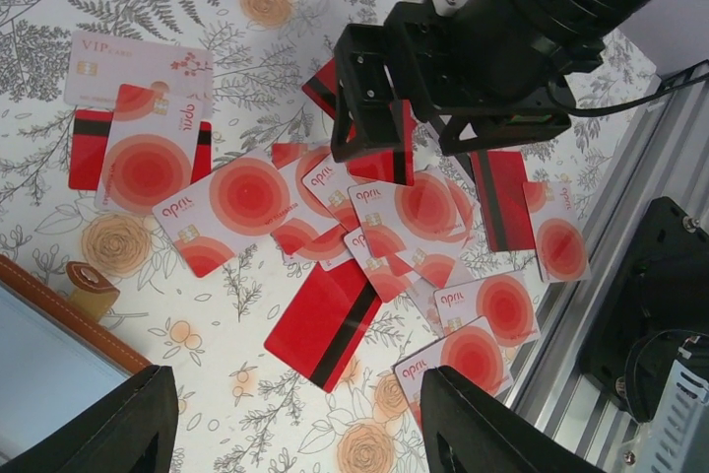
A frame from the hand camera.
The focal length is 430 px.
### If the pale VIP card at (134, 68) were removed, would the number of items to the right of the gripper, from the camera's view, go down?
No.

### Which vertical line of a 3x3 composition grid lies farther from the pale VIP card at (134, 68): right or left?
Right.

### With the camera held level facing south, which way from centre lies the card holder at (2, 365), east or west?
East.

